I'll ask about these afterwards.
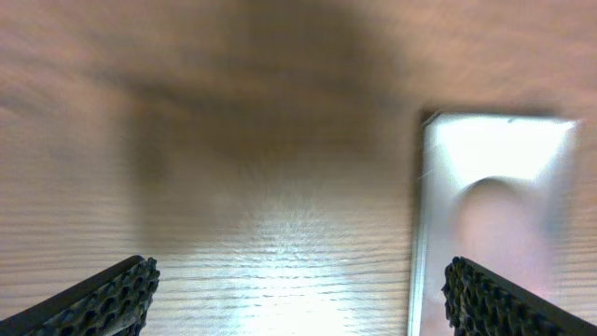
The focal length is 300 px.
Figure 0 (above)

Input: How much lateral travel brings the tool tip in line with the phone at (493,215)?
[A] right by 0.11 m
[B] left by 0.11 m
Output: [A] right by 0.11 m
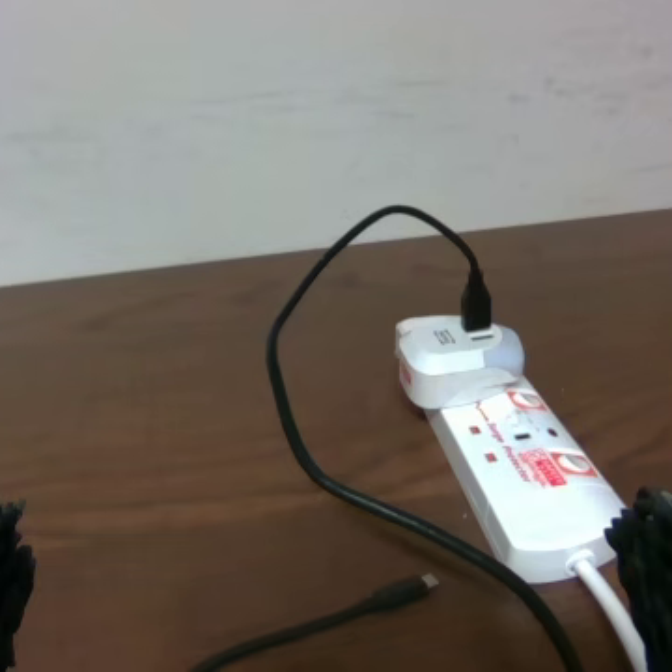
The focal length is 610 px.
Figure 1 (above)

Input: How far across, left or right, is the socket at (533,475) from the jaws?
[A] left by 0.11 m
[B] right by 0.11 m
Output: [B] right by 0.11 m
